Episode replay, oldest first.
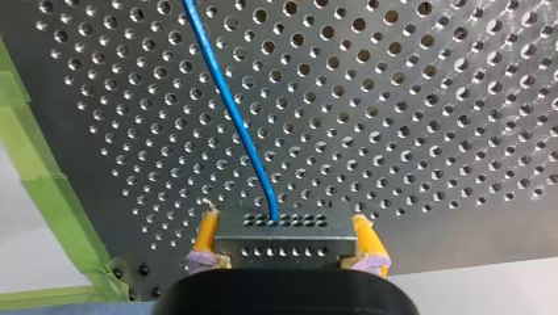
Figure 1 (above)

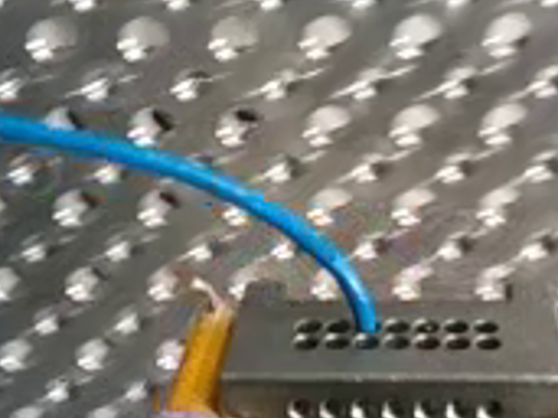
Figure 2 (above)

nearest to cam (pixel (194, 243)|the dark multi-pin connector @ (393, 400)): dark multi-pin connector @ (393, 400)
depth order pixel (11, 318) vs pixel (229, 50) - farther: pixel (11, 318)
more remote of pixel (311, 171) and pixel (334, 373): pixel (311, 171)
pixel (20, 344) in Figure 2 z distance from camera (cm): 25.5
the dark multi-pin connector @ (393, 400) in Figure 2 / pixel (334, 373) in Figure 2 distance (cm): 0.7
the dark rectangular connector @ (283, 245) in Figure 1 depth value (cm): 11.3
